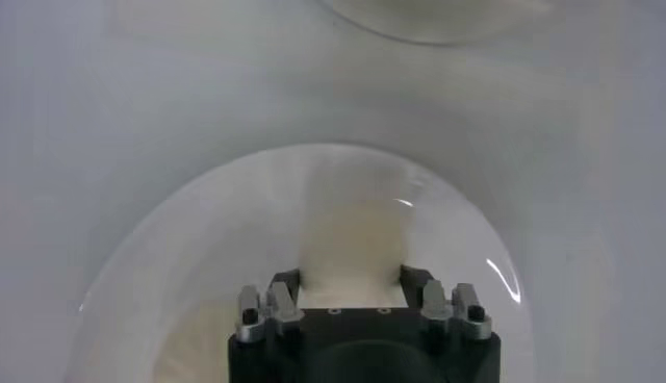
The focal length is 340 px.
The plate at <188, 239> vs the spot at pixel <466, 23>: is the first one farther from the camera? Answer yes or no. no
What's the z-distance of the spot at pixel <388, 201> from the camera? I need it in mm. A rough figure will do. approximately 237 mm
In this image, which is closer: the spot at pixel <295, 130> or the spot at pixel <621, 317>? the spot at pixel <295, 130>
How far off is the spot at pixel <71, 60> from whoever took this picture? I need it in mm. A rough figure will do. approximately 215 mm
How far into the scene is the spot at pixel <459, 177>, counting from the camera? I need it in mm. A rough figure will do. approximately 267 mm
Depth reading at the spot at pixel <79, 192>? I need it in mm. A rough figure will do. approximately 215 mm
